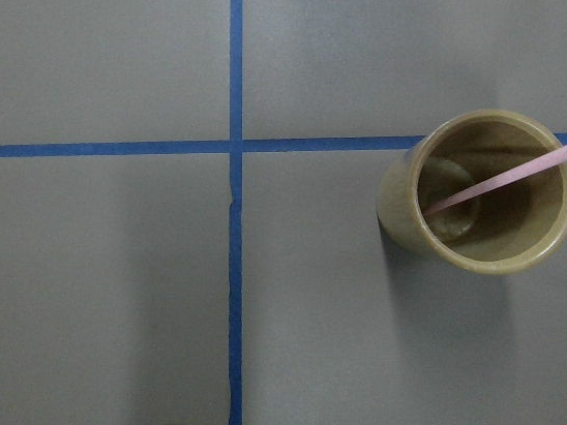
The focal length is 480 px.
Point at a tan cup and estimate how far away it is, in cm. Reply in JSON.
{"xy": [503, 231], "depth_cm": 29.6}
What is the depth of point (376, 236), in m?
0.36
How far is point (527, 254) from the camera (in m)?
0.23
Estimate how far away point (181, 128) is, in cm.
38.0
